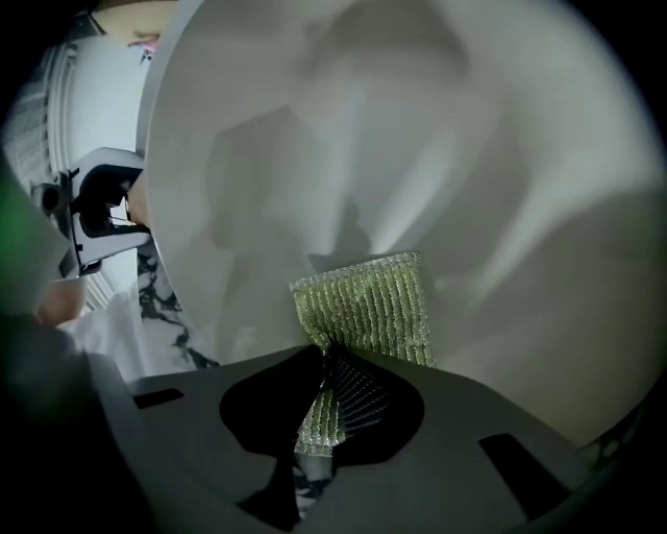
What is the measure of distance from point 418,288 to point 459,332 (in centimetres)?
3.9

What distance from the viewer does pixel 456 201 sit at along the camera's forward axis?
0.241ft

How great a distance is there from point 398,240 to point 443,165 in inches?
2.13

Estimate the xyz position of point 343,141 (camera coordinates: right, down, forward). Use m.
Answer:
(0.008, -0.083, 0.087)

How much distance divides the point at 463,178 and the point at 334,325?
123 millimetres

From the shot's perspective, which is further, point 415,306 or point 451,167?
point 415,306

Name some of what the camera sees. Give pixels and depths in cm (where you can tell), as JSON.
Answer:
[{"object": "pale pan", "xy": [418, 156], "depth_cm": 7.7}, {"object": "green mesh scrubber", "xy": [365, 301]}]

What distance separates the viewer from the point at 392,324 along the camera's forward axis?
0.098 metres

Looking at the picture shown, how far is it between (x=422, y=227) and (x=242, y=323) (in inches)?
5.53

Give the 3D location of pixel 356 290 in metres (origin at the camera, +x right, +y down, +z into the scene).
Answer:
(0.018, 0.015, 0.105)

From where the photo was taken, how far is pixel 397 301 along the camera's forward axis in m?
0.099

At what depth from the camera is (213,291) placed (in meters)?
0.108

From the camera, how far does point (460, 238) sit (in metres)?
0.077

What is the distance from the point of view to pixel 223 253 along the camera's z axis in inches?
4.18

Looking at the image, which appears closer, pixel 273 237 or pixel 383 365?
pixel 383 365

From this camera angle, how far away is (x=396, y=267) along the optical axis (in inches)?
4.01

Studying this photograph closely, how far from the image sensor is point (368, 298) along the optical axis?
0.103 metres
